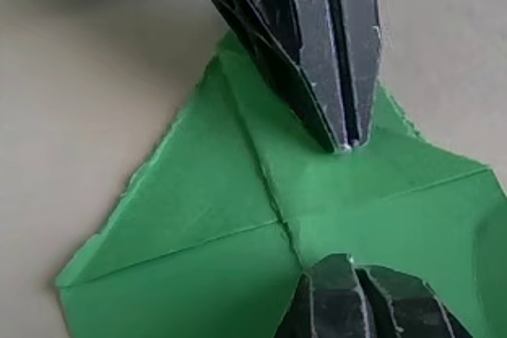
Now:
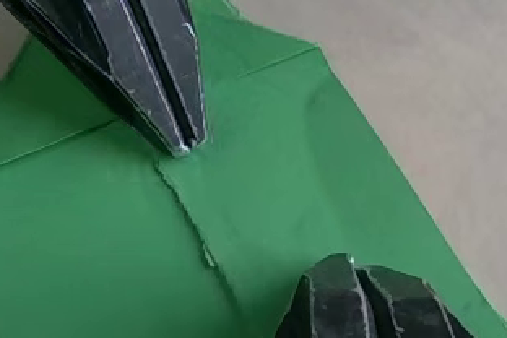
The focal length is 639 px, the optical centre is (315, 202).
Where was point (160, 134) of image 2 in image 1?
moved
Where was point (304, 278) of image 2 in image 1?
on the gripper
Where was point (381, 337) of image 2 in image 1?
on the gripper
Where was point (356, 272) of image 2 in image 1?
on the gripper
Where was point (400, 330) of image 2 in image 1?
on the gripper
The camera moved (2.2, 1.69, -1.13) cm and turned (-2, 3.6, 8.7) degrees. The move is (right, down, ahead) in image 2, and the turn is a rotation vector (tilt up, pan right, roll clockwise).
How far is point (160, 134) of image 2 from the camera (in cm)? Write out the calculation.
Same point in image 1: it moved, so can't triangulate
Depth ≈ 11.0 cm
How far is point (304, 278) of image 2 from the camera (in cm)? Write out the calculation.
Same point in image 1: it moves with the camera, so can't triangulate
Depth ≈ 8.7 cm
